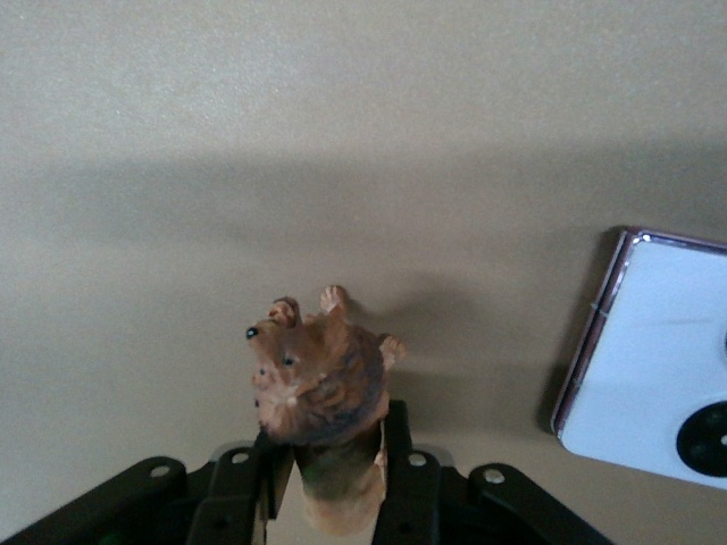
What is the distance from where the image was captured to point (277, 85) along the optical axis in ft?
0.483

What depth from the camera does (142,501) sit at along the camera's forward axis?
0.099 m

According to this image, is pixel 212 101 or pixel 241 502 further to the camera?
pixel 212 101

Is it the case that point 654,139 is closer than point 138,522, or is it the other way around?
point 138,522

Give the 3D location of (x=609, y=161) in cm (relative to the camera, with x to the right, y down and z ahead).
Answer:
(7.7, -3.7, 13.9)

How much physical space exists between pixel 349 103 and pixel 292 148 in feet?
0.081

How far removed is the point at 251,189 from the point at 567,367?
5.24 inches

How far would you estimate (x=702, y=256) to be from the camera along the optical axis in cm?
13.1

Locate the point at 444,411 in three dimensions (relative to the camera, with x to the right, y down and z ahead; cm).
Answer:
(3.1, 5.4, 17.5)

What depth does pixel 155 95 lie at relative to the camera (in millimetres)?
155

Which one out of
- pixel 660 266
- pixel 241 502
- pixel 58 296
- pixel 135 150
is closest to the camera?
pixel 241 502

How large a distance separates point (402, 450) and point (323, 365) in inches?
1.66

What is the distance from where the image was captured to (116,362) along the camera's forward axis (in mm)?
194

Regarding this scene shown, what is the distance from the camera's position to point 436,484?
10.8 centimetres

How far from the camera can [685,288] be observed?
134 millimetres

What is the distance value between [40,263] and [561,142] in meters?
0.208

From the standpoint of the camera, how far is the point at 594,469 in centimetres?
17.4
